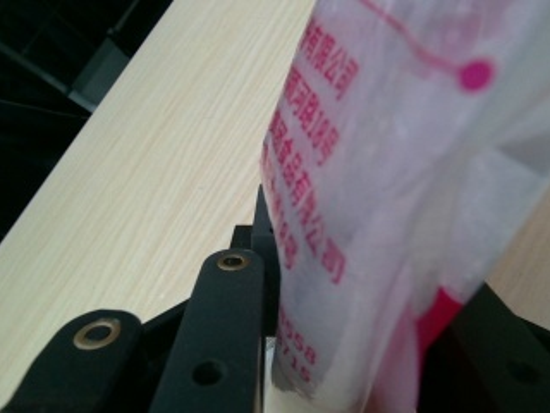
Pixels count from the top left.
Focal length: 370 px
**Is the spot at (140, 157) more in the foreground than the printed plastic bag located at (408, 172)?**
No.

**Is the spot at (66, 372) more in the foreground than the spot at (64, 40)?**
Yes.

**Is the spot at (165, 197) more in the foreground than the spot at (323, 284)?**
No.

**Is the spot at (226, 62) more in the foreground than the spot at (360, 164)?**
No.

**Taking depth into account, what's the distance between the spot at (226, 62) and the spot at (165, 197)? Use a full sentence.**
The direct distance between the spot at (226, 62) and the spot at (165, 197) works out to 5.0 inches.

